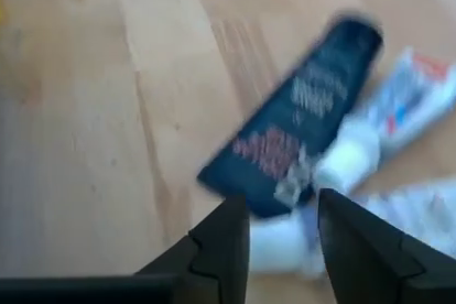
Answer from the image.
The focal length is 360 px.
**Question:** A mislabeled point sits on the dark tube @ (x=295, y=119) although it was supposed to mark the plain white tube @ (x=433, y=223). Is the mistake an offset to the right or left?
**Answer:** left

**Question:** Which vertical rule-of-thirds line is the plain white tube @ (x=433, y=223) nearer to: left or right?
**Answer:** right

